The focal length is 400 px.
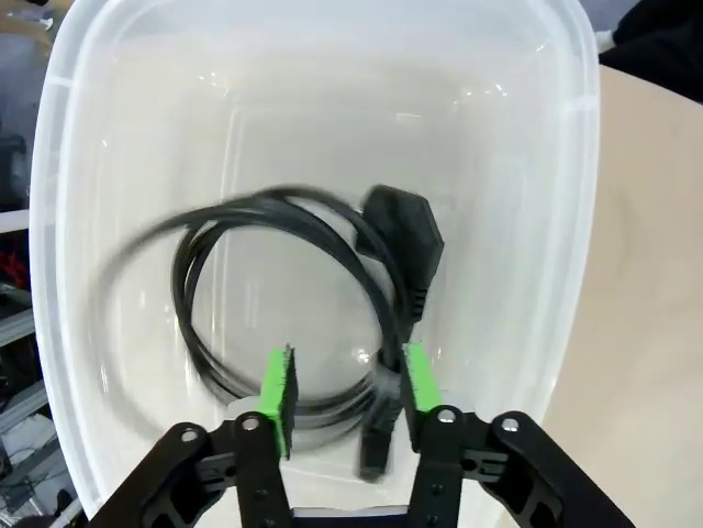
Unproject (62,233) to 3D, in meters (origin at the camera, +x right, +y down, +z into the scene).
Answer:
(-0.127, -0.016, 0.142)

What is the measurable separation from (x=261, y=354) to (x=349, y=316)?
0.213 feet

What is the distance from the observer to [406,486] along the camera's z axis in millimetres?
257

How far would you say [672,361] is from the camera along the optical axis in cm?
21.9

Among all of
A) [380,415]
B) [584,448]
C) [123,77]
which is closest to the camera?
[123,77]

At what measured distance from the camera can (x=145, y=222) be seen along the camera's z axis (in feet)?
0.691

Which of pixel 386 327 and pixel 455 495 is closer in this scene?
pixel 455 495

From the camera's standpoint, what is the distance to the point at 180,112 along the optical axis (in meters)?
0.210

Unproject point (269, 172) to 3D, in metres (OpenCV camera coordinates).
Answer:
(-0.048, -0.058, 0.226)

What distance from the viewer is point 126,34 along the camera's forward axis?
0.140m

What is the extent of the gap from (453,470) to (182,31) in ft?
0.706

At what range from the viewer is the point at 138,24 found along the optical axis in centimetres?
13.9

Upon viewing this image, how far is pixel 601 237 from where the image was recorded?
0.213 metres

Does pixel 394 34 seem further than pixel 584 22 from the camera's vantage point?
Yes

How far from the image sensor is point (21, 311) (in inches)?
41.97

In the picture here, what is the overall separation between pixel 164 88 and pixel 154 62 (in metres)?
0.021

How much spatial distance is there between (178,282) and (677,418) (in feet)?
1.241
